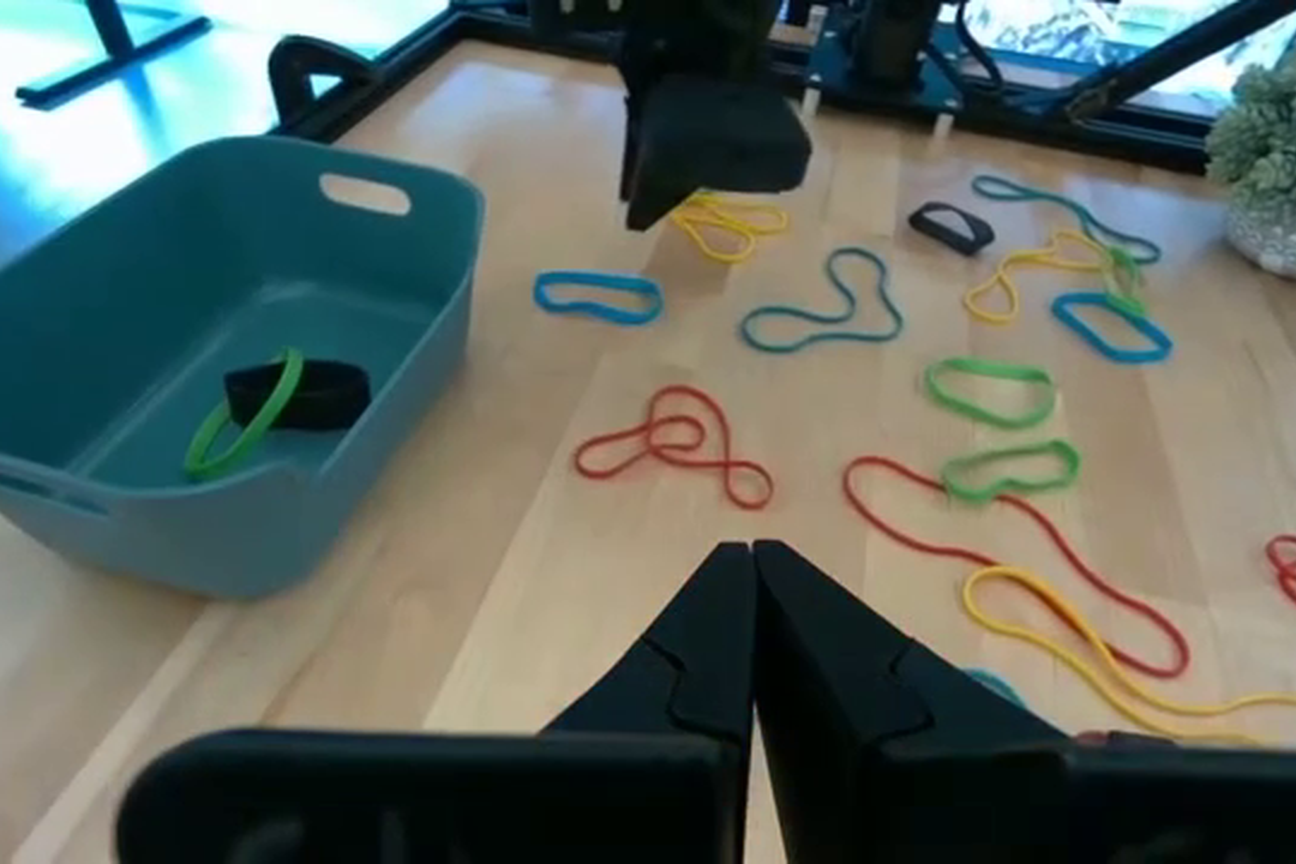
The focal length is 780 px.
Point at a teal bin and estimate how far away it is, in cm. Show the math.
Position in the image: (51, 387)
Edge pixels: (65, 227), (387, 457)
Apparent size = √((387 − 65)² + (457 − 227)²) = 396 px
True size ≈ 15.4 cm
Distance from the camera = focal length × true size / apparent size = 780 × 15.4 / 396 = 30.3 cm
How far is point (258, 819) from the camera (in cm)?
3.6
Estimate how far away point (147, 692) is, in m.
0.258
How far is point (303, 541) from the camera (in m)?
0.273
